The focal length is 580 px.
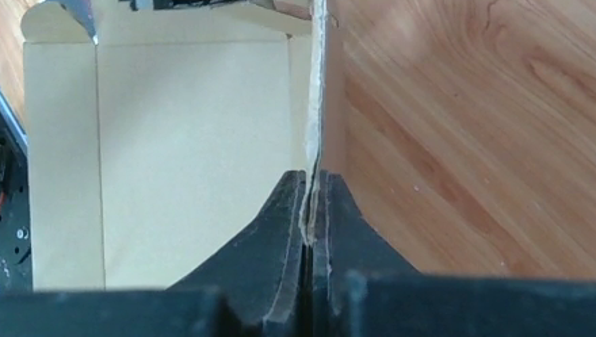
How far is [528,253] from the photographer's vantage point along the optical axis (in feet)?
1.133

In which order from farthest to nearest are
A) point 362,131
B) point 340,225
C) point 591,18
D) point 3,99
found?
point 3,99 → point 362,131 → point 591,18 → point 340,225

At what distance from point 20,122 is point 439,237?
42.6 centimetres

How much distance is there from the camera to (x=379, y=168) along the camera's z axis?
39.2 cm

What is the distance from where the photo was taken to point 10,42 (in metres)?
0.590

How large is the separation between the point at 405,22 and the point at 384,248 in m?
0.316

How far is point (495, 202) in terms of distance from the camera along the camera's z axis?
355 mm

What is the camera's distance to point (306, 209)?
0.113m

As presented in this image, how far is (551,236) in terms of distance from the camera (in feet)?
1.113

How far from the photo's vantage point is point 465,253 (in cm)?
36.4

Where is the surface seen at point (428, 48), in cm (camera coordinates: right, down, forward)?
(8.6, -8.0, 37.6)

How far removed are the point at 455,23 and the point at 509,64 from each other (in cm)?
4.4

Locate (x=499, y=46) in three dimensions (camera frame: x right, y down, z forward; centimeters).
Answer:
(12.5, -7.6, 35.4)

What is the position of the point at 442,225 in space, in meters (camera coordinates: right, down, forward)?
(0.091, 0.035, 0.371)

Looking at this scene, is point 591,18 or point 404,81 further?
point 404,81

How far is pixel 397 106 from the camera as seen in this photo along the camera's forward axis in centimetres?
38.6

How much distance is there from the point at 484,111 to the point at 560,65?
0.169 ft

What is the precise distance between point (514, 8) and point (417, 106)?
8.5 centimetres

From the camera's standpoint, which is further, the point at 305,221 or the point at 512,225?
the point at 512,225

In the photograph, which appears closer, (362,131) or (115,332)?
(115,332)

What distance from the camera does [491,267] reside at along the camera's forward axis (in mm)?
356

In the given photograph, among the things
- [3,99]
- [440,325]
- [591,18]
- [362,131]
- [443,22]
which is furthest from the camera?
[3,99]

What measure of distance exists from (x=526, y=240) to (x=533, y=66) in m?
0.104
